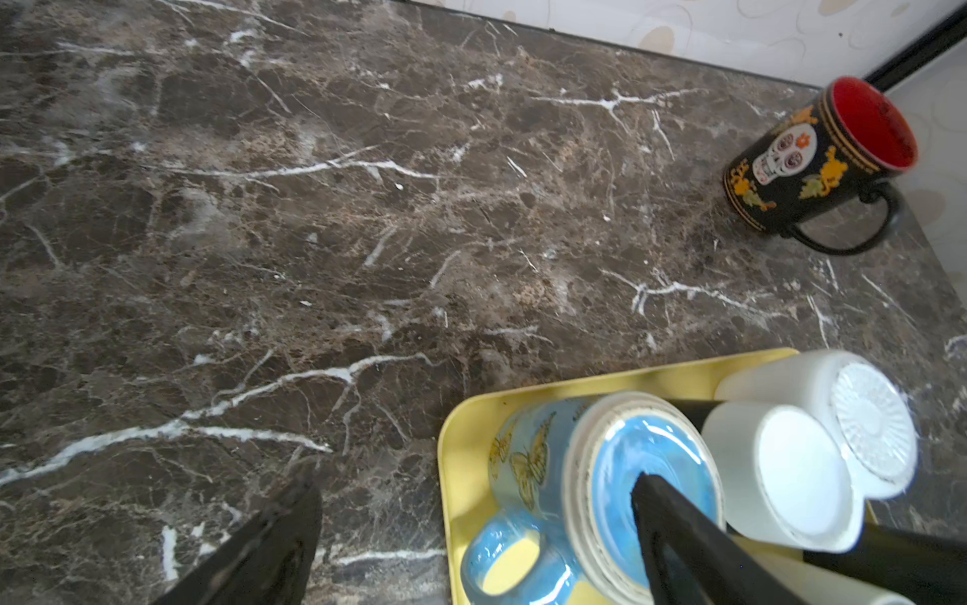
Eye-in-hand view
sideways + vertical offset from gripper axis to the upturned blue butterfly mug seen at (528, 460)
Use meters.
Right 0.027 m / down 0.062 m.
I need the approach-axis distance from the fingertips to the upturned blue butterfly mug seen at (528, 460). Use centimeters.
Around 6.4 cm.
